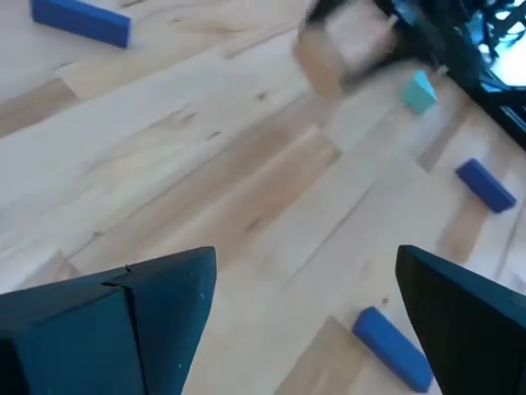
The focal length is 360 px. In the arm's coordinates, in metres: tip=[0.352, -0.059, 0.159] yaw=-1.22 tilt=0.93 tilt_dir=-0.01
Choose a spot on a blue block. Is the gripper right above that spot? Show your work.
Blue block: pixel (376, 333)
Going straight down, the gripper lands at: (184, 335)
Error right in the picture ≈ 0.150 m
Error up in the picture ≈ 0.009 m
Picture right, in the arm's axes = (cos(yaw), sin(yaw)) = (cos(-1.22), sin(-1.22)) = (0.344, -0.939)
Picture up, in the arm's axes = (-sin(yaw), cos(yaw)) = (0.939, 0.344)
Move = error right × picture right + error up × picture up = 0.150 × (0.344, -0.939) + 0.009 × (0.939, 0.344) = (0.060, -0.138) m
Target = tip + move = (0.352, -0.059) + (0.060, -0.138) = (0.412, -0.197) m
Length of the move = √(0.060² + (-0.138)²) = 0.150 m
Lined up (within 0.02 m)? 0.150 ≥ 0.02, so no
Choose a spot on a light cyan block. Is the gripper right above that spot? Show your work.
Light cyan block: pixel (418, 92)
Going straight down, the gripper lands at: (184, 335)
Error right in the picture ≈ 0.260 m
Error up in the picture ≈ 0.311 m
Picture right, in the arm's axes = (cos(yaw), sin(yaw)) = (cos(-1.22), sin(-1.22)) = (0.344, -0.939)
Picture up, in the arm's axes = (-sin(yaw), cos(yaw)) = (0.939, 0.344)
Move = error right × picture right + error up × picture up = 0.260 × (0.344, -0.939) + 0.311 × (0.939, 0.344) = (0.381, -0.137) m
Target = tip + move = (0.352, -0.059) + (0.381, -0.137) = (0.733, -0.196) m
Length of the move = √(0.381² + (-0.137)²) = 0.405 m
Lined up (within 0.02 m)? 0.405 ≥ 0.02, so no
